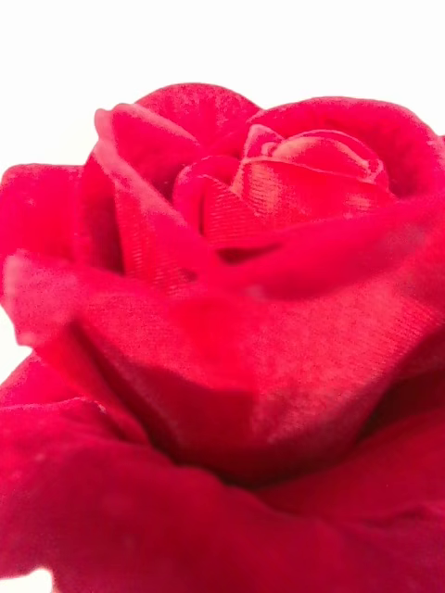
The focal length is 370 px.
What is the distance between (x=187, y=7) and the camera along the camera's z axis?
15.9cm

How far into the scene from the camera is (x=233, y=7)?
0.518 ft

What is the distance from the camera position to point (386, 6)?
152 mm

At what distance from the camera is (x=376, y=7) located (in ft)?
0.501

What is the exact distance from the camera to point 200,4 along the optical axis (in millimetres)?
159
